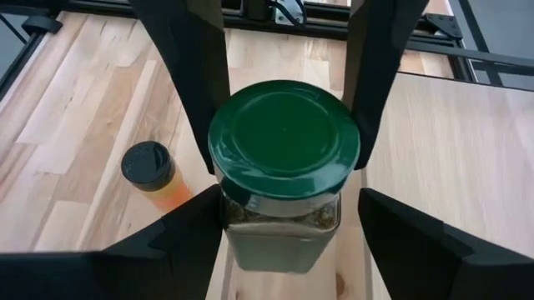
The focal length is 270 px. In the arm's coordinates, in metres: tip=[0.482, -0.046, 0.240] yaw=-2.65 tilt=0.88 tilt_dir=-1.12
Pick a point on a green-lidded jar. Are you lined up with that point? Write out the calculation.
Green-lidded jar: at (282, 167)
Where the gripper would land if lowered straight down: (294, 197)
Gap right in the image ≈ -0.009 m
Gap up in the image ≈ -0.006 m, ignoring height (the point only appears above the landing spot because of the viewpoint)
Image right, in the arm's axes = (cos(yaw), sin(yaw)) = (cos(-2.65), sin(-2.65)) = (-0.882, -0.472)
Image up, in the arm's axes = (-sin(yaw), cos(yaw)) = (0.472, -0.882)
Move = gap right · image right + gap up · image up = -0.009 · (-0.882, -0.472) + (-0.006) · (0.472, -0.882) = (0.005, 0.010) m
New position = tip + move = (0.482, -0.046) + (0.005, 0.010) = (0.487, -0.036) m
Distance to move = √(0.005² + 0.010²) = 0.011 m
Lined up (within 0.02 m)? 0.011 < 0.02, so yes
